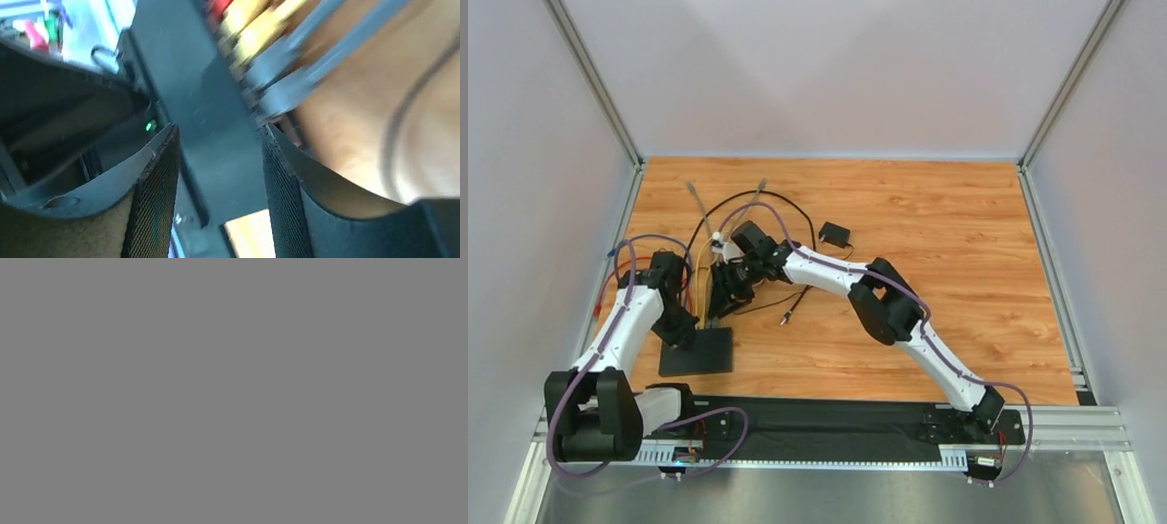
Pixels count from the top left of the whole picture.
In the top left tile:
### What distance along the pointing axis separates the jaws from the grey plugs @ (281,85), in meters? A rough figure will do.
0.02 m

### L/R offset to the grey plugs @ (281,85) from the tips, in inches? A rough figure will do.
right by 1 in

